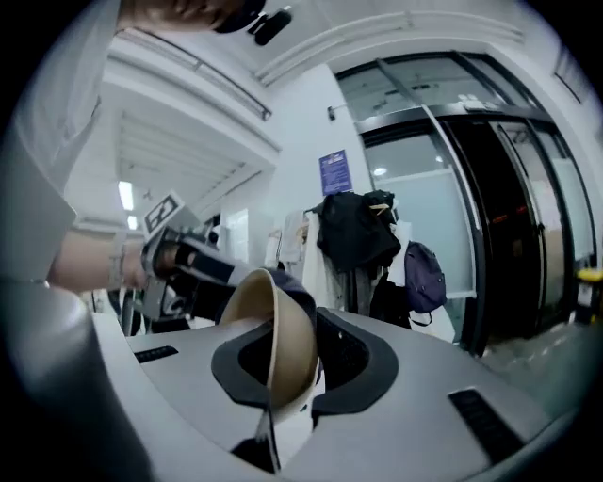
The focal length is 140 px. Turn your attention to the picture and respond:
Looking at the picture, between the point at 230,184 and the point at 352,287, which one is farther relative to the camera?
the point at 230,184

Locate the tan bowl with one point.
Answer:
(295, 348)

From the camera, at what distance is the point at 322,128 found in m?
1.40

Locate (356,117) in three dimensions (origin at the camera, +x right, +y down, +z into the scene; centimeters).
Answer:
(71.6, -182.8, 165.7)

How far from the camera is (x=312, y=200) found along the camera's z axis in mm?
1366

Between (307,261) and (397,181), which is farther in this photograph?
(397,181)

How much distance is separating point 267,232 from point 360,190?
40.63 inches

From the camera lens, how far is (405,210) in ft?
4.13

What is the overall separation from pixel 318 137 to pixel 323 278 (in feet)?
4.93

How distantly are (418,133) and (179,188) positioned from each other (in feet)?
12.61

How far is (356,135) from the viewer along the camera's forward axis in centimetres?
120.4

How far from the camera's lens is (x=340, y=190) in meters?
1.23

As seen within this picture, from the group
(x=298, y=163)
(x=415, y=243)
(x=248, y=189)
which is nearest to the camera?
(x=415, y=243)

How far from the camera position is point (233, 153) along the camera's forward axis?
1.44 m

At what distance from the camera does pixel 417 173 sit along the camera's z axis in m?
1.21

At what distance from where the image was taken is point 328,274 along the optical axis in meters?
0.93

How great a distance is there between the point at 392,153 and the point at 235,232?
2.03 metres

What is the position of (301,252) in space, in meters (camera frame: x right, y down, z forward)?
(-0.046, 0.091, 1.040)
